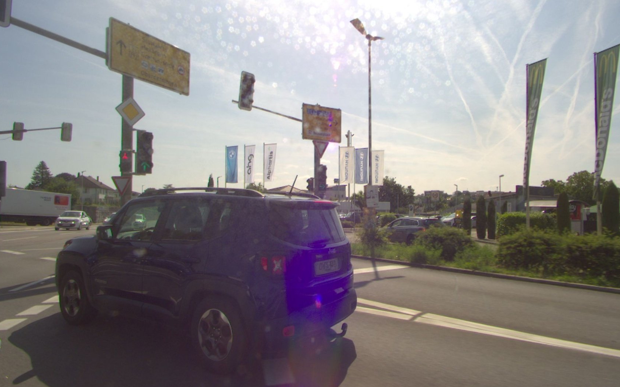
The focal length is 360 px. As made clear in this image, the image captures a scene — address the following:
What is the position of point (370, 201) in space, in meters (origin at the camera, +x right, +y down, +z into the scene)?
(2.47, 0.31, 14.65)

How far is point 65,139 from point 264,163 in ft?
56.7

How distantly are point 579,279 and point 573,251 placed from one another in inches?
29.0

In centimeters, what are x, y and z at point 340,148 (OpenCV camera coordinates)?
(309, -444, 3723)

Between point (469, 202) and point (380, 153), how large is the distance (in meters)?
13.5

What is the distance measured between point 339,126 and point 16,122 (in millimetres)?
19623

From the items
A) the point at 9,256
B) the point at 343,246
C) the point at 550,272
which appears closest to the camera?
the point at 343,246

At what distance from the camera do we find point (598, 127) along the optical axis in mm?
16925

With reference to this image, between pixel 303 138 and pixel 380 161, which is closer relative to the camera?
pixel 303 138

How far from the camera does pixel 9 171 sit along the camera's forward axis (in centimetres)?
3026

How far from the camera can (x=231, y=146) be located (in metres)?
37.2

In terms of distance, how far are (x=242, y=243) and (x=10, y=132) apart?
25.6 metres

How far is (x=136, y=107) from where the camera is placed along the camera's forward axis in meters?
10.2

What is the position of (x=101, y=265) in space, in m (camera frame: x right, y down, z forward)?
(-2.40, 0.81, 4.24)

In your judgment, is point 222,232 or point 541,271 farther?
point 541,271

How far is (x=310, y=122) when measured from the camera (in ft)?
52.4

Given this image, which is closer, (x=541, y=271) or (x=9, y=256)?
(x=541, y=271)

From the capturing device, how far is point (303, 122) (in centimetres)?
1551

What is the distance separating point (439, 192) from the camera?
76.5 feet

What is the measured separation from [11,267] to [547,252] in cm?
1286

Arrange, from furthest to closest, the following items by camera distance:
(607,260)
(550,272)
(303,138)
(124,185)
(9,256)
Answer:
(303,138), (9,256), (124,185), (550,272), (607,260)

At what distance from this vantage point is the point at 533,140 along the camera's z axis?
1763 cm

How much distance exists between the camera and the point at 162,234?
169 inches
